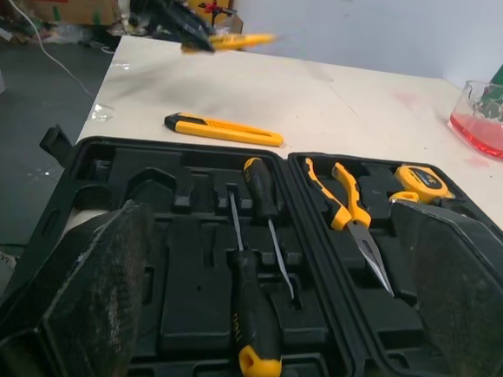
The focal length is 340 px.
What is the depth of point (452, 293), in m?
0.071
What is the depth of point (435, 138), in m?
0.531
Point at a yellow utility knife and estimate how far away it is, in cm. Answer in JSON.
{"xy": [186, 123], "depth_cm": 39.6}
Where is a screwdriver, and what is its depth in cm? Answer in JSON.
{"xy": [257, 174], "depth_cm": 31.1}
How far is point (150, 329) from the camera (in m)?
0.192
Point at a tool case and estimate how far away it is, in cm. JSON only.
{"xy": [346, 331], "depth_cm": 19.8}
